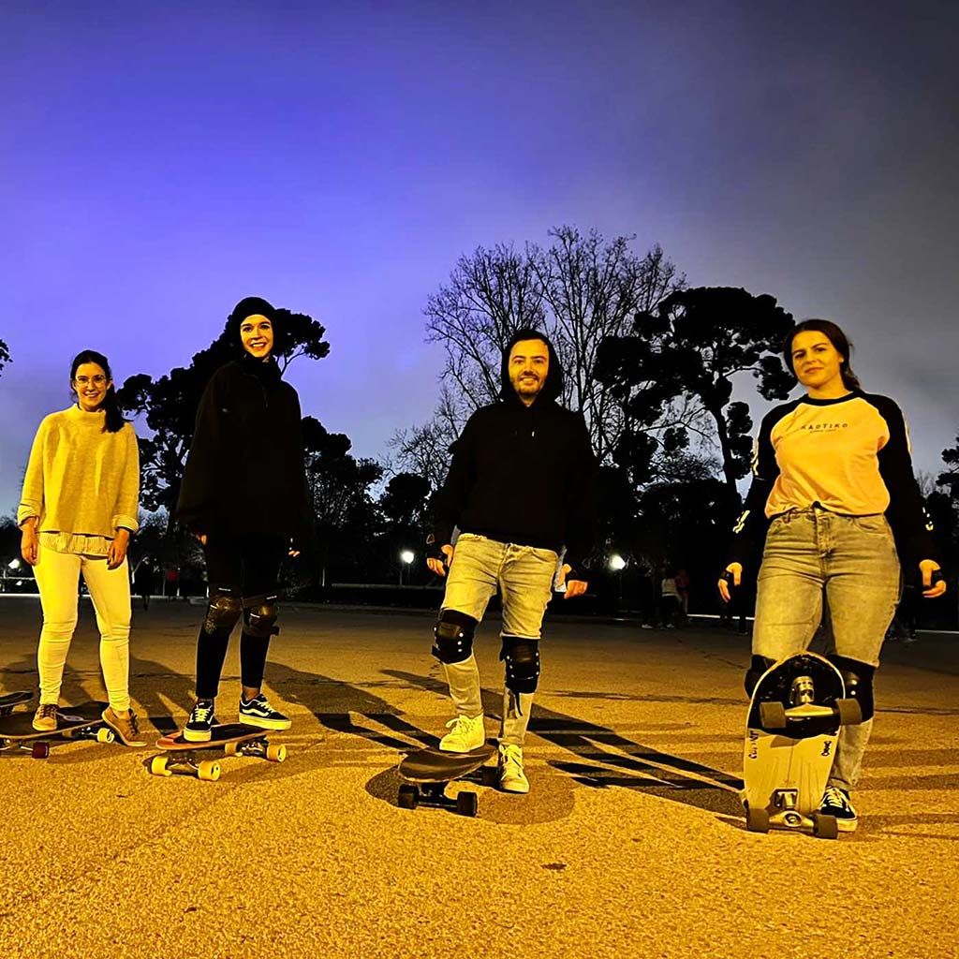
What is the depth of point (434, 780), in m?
3.416
